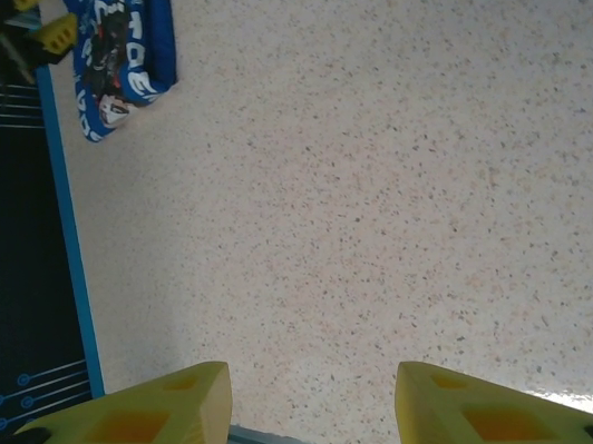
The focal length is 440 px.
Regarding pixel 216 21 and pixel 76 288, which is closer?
pixel 216 21

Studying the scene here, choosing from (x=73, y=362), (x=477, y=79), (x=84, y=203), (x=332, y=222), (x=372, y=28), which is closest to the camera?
(x=477, y=79)

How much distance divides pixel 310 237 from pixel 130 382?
1.408ft

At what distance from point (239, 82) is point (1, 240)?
0.557 metres

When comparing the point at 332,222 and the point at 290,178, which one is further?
the point at 290,178

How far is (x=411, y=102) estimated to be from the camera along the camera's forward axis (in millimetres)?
291

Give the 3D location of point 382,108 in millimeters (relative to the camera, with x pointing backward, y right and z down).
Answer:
(-307, 61, -80)

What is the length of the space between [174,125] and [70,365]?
0.517 meters

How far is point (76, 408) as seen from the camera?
0.233 feet

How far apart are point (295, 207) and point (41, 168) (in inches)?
24.23

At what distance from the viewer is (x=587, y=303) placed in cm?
23.2

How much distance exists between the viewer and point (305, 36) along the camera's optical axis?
1.142 ft

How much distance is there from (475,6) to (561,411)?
0.257 metres

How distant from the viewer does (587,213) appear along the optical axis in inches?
8.97

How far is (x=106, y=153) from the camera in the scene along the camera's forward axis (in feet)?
2.019

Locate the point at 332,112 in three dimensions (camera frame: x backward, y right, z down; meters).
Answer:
(-0.338, 0.028, -0.085)

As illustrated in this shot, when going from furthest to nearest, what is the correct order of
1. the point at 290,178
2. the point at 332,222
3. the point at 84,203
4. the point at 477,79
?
the point at 84,203 > the point at 290,178 > the point at 332,222 > the point at 477,79

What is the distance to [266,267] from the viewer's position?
40.8cm

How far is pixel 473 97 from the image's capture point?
263 mm

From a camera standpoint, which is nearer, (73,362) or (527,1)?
(527,1)

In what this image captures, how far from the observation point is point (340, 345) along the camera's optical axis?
356 mm

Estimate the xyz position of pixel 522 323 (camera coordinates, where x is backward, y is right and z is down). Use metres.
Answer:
(-0.257, 0.135, 0.061)

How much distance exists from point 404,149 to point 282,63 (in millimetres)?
139
